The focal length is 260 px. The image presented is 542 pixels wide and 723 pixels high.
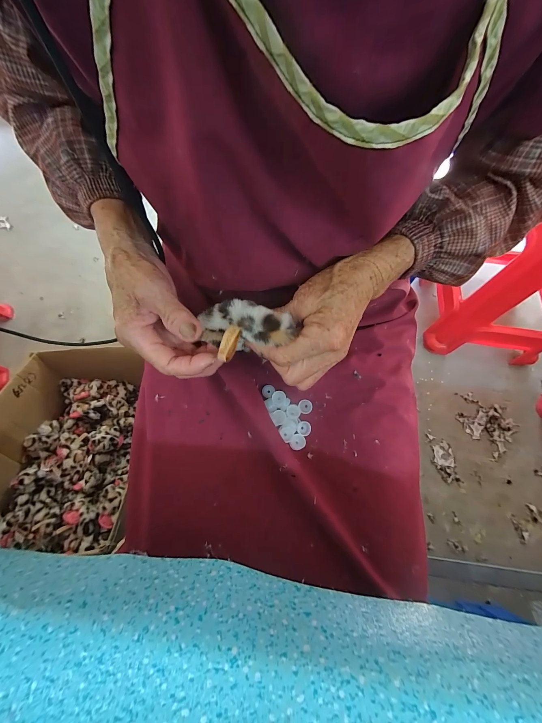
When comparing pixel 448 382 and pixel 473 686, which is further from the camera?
pixel 448 382

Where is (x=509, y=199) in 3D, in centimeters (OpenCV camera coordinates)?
(19.7, -13.4, 21.3)

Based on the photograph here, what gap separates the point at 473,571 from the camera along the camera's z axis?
24.95 inches

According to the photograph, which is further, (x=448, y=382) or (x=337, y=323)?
(x=448, y=382)

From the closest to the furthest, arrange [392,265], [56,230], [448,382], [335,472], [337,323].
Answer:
1. [337,323]
2. [392,265]
3. [335,472]
4. [448,382]
5. [56,230]

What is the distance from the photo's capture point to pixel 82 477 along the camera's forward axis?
0.643 m

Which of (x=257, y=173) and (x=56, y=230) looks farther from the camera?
(x=56, y=230)

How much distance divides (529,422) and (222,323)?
1155 millimetres

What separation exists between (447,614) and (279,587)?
0.293 feet

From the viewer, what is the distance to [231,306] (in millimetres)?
215

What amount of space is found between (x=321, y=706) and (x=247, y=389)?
21.9 centimetres

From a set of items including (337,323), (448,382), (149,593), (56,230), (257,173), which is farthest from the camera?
(56,230)

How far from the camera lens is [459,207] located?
7.92 inches

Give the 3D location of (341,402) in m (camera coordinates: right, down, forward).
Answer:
(0.082, 0.047, 0.298)

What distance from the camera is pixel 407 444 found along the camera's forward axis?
28.0 cm

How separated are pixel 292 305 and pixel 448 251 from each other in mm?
143

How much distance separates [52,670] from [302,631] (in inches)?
4.13

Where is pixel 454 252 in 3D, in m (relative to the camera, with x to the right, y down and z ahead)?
(0.160, -0.094, 0.224)

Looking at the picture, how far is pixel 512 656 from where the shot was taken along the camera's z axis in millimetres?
120

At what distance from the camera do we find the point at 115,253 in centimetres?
21.9

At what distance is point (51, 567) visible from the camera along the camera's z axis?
5.52 inches

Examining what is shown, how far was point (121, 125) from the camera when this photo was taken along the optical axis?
0.169 meters

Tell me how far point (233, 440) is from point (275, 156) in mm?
248
